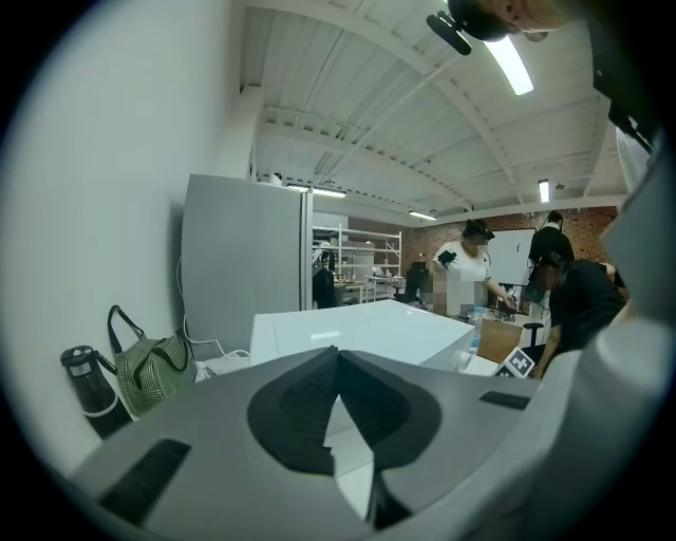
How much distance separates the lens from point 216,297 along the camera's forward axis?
1.840 feet

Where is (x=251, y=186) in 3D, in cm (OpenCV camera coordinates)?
(-36.6, -35.4, 60.9)

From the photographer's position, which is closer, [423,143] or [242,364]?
[242,364]

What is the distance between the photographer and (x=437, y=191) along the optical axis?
10.170 feet

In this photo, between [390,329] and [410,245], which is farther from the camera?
[410,245]

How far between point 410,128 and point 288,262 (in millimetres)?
2479

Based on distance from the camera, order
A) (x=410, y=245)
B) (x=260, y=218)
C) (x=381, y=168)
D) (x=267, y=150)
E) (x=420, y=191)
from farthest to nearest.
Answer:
(x=410, y=245) > (x=420, y=191) > (x=381, y=168) > (x=267, y=150) > (x=260, y=218)

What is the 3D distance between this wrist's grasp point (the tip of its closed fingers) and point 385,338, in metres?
0.218

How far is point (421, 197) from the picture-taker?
12.801 feet

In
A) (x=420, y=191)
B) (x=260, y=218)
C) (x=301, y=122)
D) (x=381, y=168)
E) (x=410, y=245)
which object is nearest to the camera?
(x=260, y=218)

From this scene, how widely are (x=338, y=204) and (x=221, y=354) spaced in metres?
4.308

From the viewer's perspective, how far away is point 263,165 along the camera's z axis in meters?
2.703

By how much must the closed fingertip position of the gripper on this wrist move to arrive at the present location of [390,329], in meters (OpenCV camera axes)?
(0.115, 0.085, 0.221)

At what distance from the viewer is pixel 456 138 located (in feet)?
5.354

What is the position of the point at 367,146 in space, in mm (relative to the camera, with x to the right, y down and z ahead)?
(515, -1964, 2196)

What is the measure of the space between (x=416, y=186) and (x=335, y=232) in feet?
7.617

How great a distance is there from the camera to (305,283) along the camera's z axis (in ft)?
2.514

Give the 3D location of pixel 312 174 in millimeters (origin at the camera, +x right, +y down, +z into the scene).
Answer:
(-507, -2021, 3180)

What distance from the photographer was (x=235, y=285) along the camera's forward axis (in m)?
0.602

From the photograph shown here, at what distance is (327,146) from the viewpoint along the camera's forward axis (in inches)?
79.60

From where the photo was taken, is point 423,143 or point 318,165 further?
point 318,165

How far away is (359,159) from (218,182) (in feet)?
7.996

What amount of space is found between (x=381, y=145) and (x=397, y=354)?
2907mm

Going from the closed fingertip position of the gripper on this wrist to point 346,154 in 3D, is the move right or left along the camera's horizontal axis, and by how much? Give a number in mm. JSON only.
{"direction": "right", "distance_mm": 172}

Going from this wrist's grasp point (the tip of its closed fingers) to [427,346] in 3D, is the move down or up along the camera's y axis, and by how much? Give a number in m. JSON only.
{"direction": "down", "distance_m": 0.089}

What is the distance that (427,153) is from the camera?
2.153 m

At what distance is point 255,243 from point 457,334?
746 mm
